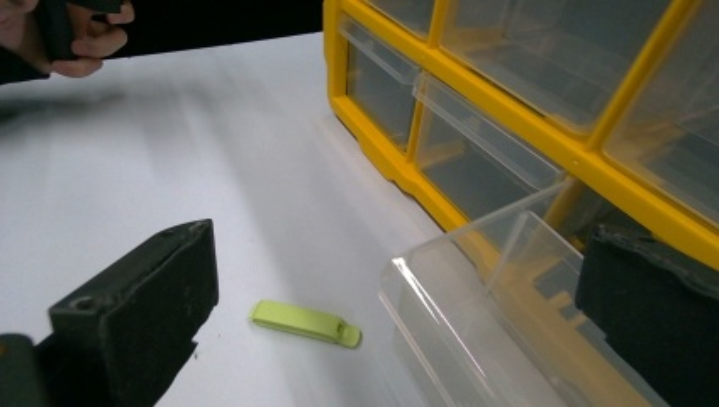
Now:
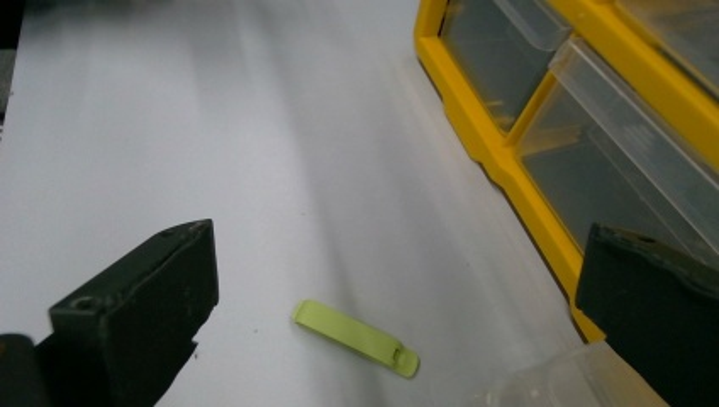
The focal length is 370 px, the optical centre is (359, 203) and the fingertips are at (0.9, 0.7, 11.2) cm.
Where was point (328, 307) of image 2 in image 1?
[279, 302]
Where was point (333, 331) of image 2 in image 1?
[285, 319]
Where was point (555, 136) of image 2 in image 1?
[444, 150]
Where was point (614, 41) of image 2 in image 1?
[445, 69]
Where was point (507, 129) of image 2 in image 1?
[406, 150]
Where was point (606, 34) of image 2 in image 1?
[439, 66]
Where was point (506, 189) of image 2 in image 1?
[414, 194]
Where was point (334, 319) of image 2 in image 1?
[285, 311]
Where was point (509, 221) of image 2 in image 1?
[422, 218]
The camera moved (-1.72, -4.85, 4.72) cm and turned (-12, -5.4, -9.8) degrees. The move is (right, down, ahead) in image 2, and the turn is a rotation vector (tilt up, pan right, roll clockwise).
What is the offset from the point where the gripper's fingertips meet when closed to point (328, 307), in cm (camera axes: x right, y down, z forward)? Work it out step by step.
Match in image 1: (279, 302)
Lens distortion: small
With the camera's turn undone = (279, 302) rotated by (12, 5.4, 9.8) degrees = (308, 210)
Shift in y = 210 - 307 = -97 px
Pixels from centre = 210 - 203 = 7 px
Depth = (focal length · move down - pixels from centre · move ahead) / shift = (370 · (-4.85) - 7 · 4.72) / (-97) = (-1794.5 - 33.04) / (-97) = -1827.54 / (-97) = 18.8 cm
Right of the camera = (x - centre x) · depth / focal length = (328 - 359) · 18.8 / 370 = -1.6 cm
Down from the camera = (y - centre y) · depth / focal length = (307 - 203) · 18.8 / 370 = 5.3 cm
From the fingertips = (right, down, depth) - fingertips = (-1.6, 5.3, 18.8) - (0.9, 0.7, 11.2) = (-2.5, 4.6, 7.6) cm
If I closed now, would that point be between the fingertips? no
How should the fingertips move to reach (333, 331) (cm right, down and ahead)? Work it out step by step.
Match in image 1: (285, 319)
Lens distortion: small
With the camera's turn undone = (285, 319) rotated by (12, 5.4, 9.8) degrees = (312, 227)
Shift in y = 227 - 331 = -104 px
Pixels from centre = 227 - 203 = 24 px
Depth = (focal length · move down - pixels from centre · move ahead) / shift = (370 · (-4.85) - 24 · 4.72) / (-104) = (-1794.5 - 113.28) / (-104) = -1907.78 / (-104) = 18.3 cm
Right of the camera = (x - centre x) · depth / focal length = (333 - 359) · 18.3 / 370 = -1.3 cm
Down from the camera = (y - centre y) · depth / focal length = (331 - 203) · 18.3 / 370 = 6.3 cm
From the fingertips = (right, down, depth) - fingertips = (-1.3, 6.3, 18.3) - (0.9, 0.7, 11.2) = (-2.2, 5.6, 7.1) cm
If I closed now, would that point be between the fingertips? no
